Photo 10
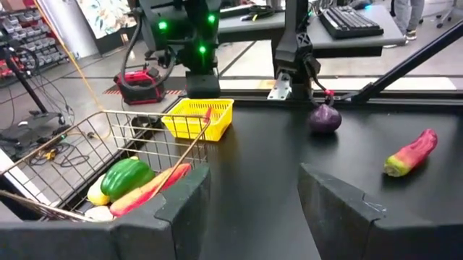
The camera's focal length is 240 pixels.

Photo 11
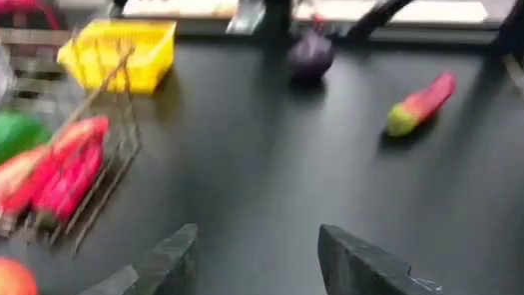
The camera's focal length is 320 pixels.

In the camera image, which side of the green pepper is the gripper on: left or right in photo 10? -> right
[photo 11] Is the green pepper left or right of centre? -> left
